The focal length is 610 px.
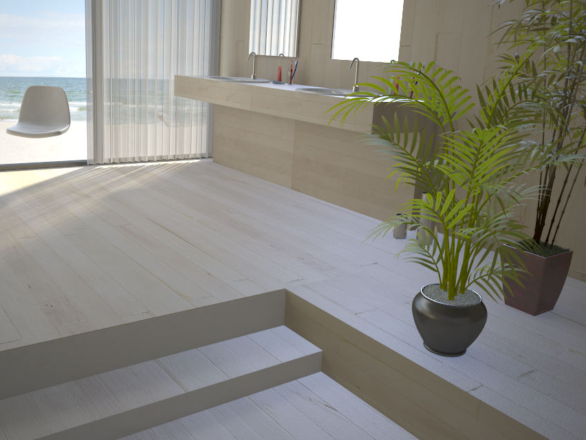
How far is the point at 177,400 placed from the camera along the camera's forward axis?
214 centimetres

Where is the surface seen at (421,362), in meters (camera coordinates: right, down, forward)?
(0.44, 0.48, 2.11)

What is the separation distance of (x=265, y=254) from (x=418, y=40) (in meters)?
1.63

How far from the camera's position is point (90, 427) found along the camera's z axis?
77.1 inches

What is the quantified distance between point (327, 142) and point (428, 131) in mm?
845

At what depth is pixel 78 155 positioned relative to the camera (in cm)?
1472

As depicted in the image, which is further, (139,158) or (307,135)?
(139,158)

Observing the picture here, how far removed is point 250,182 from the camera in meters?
4.79

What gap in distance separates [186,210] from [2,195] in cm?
122

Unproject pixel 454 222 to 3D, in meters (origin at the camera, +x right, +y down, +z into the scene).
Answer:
(0.53, 0.01, 1.99)

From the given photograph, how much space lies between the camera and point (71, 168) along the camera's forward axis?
16.1 feet

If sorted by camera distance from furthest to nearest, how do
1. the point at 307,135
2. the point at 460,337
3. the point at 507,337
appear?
the point at 307,135, the point at 507,337, the point at 460,337

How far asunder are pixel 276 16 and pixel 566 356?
3.41 meters

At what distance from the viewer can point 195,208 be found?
391cm

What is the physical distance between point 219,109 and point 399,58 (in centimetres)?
204

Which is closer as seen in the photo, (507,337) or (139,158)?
(507,337)

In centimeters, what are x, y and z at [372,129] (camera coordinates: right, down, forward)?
(43, -49, 330)

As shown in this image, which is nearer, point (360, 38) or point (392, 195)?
point (392, 195)

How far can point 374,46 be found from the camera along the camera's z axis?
3943 mm

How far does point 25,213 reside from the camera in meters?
3.57

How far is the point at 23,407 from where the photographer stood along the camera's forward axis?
6.58 ft

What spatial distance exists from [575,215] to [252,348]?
171cm

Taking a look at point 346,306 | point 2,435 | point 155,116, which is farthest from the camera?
point 155,116
